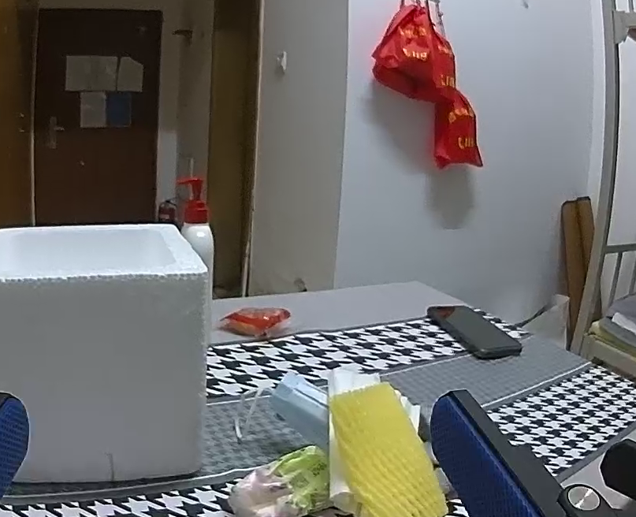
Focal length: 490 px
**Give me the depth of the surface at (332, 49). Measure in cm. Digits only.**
163.2

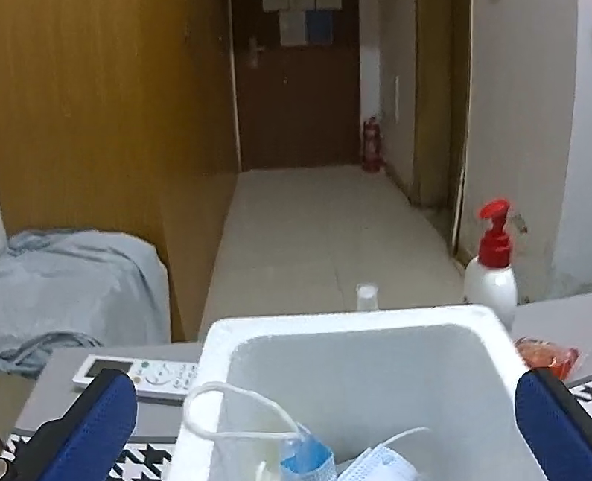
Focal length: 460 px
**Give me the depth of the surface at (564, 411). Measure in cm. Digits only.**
8.5

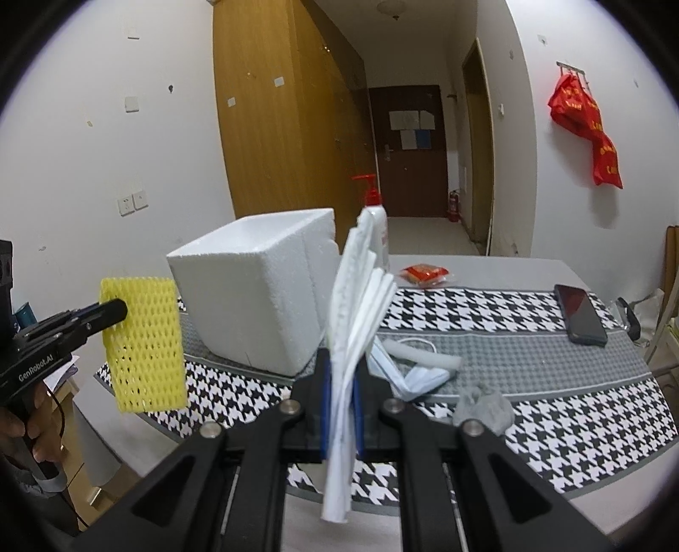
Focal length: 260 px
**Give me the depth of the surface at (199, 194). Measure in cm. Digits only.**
132.6

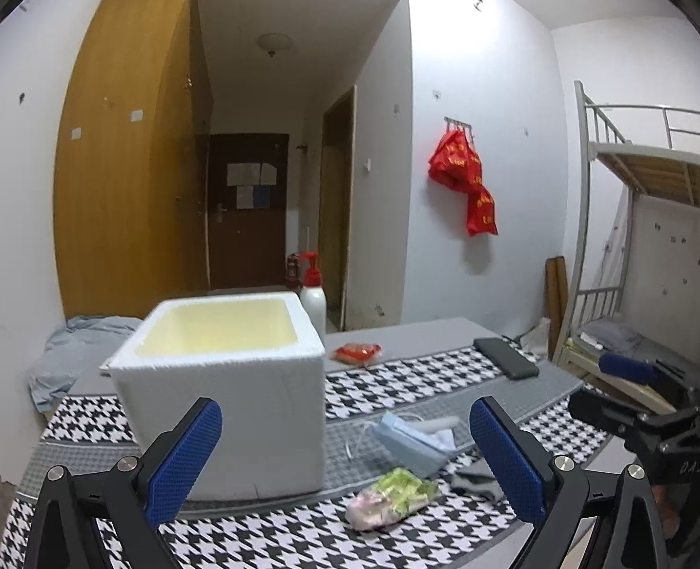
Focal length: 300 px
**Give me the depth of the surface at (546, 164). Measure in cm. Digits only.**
181.0

